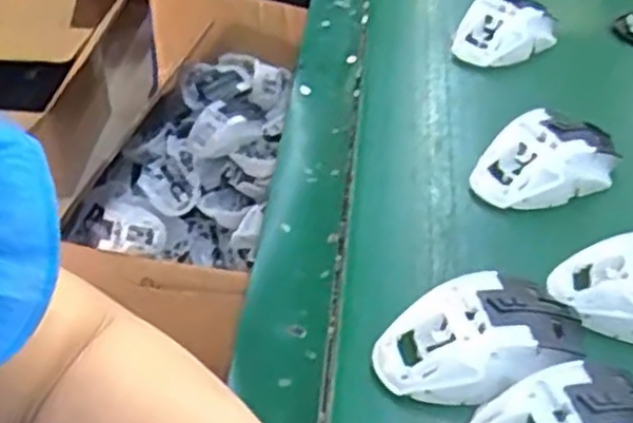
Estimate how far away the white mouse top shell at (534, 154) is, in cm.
52.2
